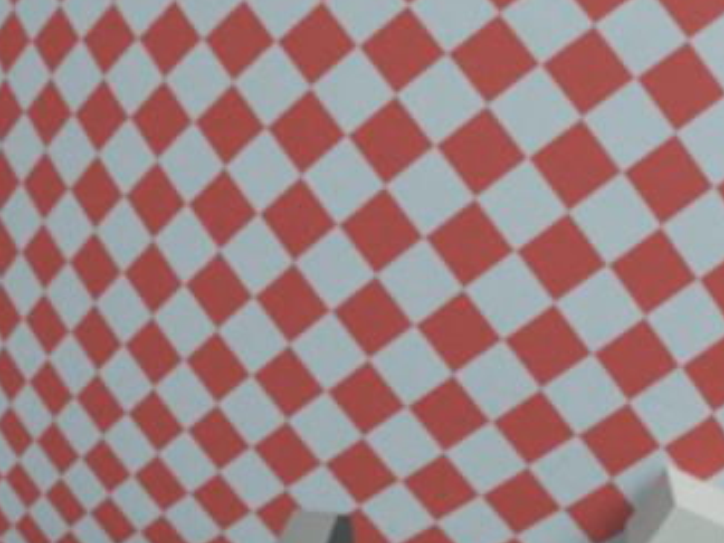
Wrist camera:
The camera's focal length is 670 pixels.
Operator: Which is further off, pixel (374, 445) or the block at (680, 532)?
Robot: Pixel (374, 445).
Operator: I need to know which of pixel (164, 363) and pixel (535, 79) is farther from the camera.
Robot: Pixel (164, 363).
Operator: How far does the camera sit from pixel (233, 184) (millimetres)?
Robot: 225 mm.
Operator: What depth does the camera see pixel (193, 211) at (millimetres)?
Robot: 232 mm.
Operator: What depth does the camera see pixel (137, 309) at (millimetres)?
Robot: 247 mm.
Operator: Pixel (566, 144) — depth (millimetres)?
Robot: 189 mm.
